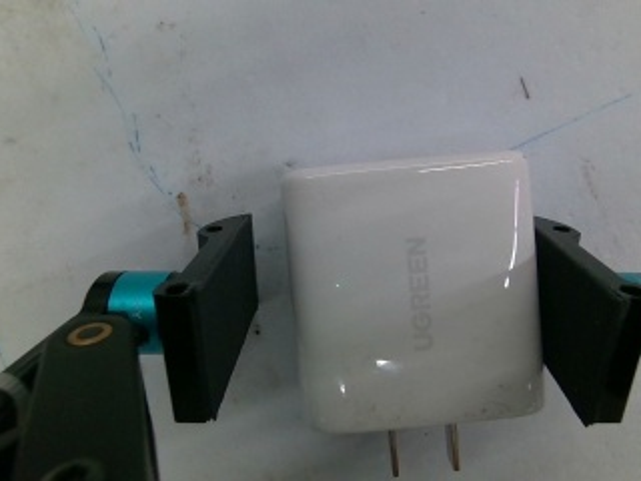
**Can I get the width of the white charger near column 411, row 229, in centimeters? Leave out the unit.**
4.2

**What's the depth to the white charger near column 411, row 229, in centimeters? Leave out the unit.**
7.8

